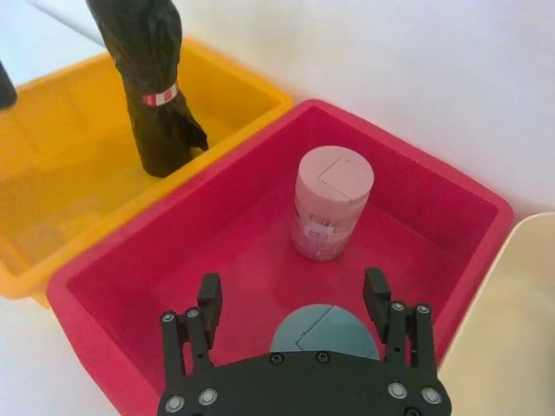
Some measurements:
The direct distance between the red bin at (416, 199) and the pink jar at (331, 204) works out to 3.9 in.
The pink jar has a depth from the camera of 8.3 in.
Edge to edge, the pink jar spans 1.8 in.
The estimated length of the pink jar is 3.5 in.
Seen from the camera, the red bin lies at a depth of 10.7 in.
